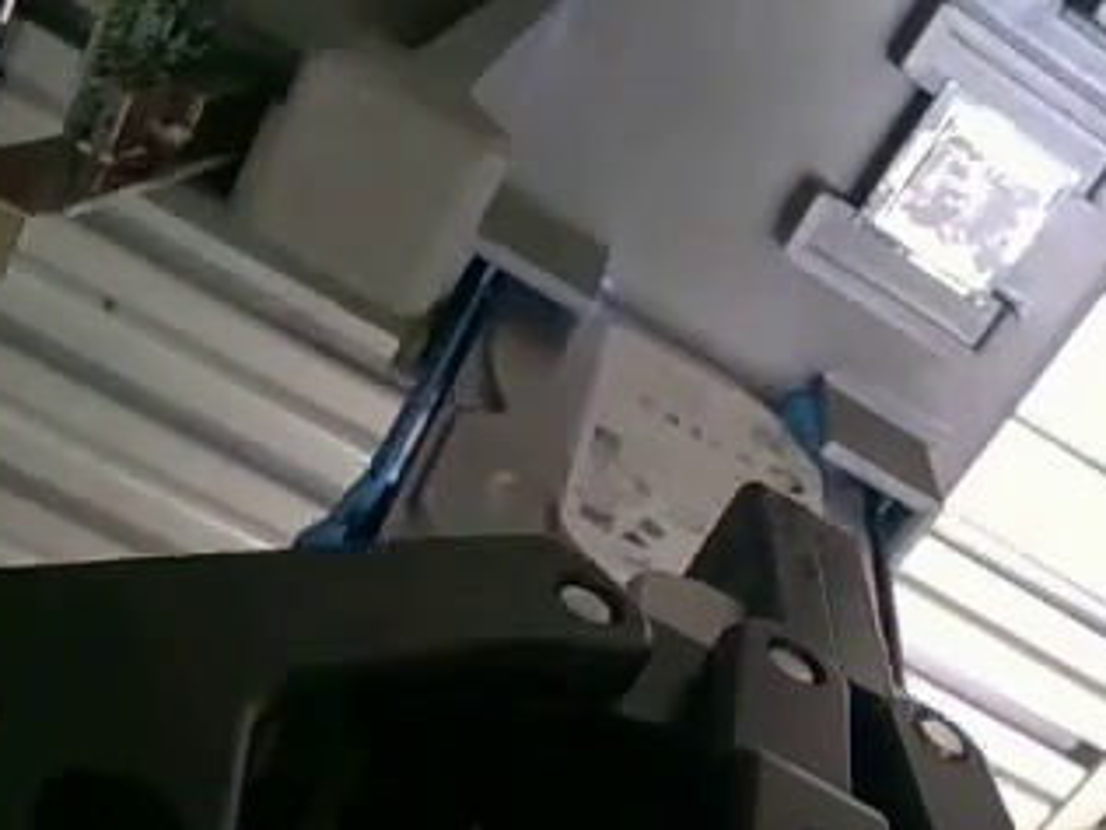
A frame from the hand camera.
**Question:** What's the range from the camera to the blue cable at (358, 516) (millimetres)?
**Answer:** Around 219 mm

